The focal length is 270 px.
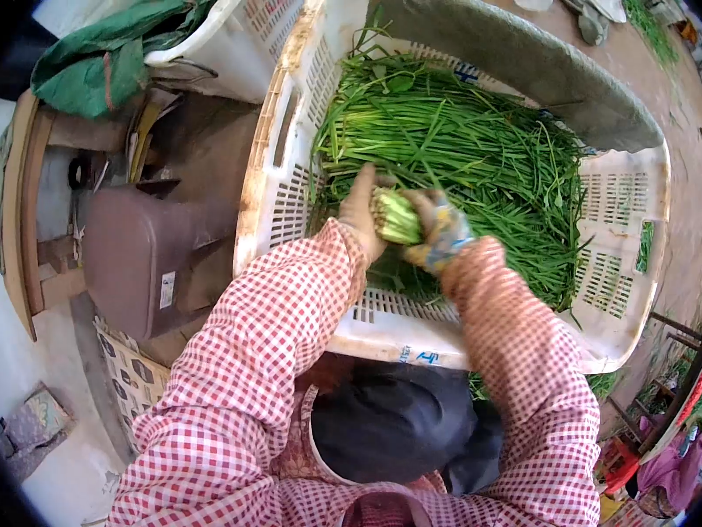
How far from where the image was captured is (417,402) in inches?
8.67

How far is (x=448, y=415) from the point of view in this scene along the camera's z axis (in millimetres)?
206

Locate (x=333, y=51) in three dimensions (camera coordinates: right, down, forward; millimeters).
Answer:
(-32, -335, 328)

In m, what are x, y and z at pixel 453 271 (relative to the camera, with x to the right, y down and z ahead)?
(0.122, 0.009, 0.306)

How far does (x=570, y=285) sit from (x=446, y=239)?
0.44 meters

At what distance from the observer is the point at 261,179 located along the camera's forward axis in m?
0.26

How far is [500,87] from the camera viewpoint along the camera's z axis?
37.4 cm

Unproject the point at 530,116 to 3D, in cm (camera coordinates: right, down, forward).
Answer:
(38.4, -31.6, 41.9)

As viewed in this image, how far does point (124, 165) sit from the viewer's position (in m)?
0.50

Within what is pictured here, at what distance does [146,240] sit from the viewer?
35.1cm

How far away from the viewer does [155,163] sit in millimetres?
646

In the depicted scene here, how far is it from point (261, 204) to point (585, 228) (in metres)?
0.69

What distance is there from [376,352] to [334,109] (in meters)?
0.39

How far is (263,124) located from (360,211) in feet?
0.50

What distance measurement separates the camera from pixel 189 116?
587 mm

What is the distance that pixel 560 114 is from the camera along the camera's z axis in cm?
35.9
